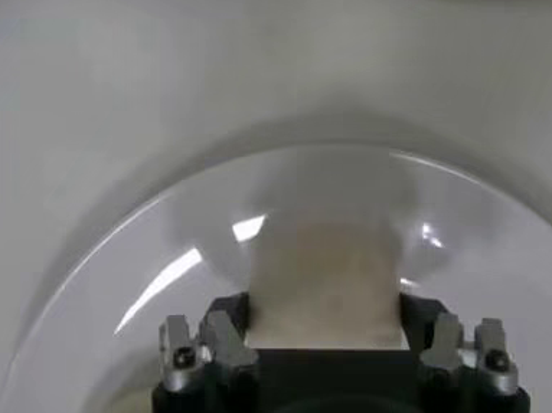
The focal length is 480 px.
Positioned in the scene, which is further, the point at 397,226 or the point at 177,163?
the point at 177,163

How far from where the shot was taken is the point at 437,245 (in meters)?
0.231

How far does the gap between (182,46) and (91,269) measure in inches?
4.83

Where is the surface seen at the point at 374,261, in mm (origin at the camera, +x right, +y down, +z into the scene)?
(47, 26, 227)

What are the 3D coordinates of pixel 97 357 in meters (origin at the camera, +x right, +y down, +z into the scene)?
(-0.085, 0.072, 0.234)

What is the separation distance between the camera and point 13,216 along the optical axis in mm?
252

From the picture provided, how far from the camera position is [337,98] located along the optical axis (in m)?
0.252

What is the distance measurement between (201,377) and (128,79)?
6.53 inches

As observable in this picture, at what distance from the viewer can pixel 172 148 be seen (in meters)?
0.252

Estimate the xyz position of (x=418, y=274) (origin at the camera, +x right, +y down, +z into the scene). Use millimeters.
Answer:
(72, 34, 236)

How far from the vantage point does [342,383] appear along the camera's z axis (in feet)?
0.503

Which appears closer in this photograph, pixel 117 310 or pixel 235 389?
pixel 235 389

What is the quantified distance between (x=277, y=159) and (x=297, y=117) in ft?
0.130

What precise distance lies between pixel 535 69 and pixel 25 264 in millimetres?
289

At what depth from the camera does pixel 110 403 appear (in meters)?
0.236

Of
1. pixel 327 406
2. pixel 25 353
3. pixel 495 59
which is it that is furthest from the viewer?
pixel 495 59

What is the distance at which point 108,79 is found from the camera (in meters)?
0.254

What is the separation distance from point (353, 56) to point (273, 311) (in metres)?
0.140

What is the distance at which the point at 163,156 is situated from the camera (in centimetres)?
25.2

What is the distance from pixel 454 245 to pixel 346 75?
104mm

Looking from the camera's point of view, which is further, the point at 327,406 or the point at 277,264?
the point at 277,264

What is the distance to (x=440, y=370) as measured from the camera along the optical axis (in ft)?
0.502

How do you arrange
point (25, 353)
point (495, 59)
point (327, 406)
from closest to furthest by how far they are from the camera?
1. point (327, 406)
2. point (25, 353)
3. point (495, 59)
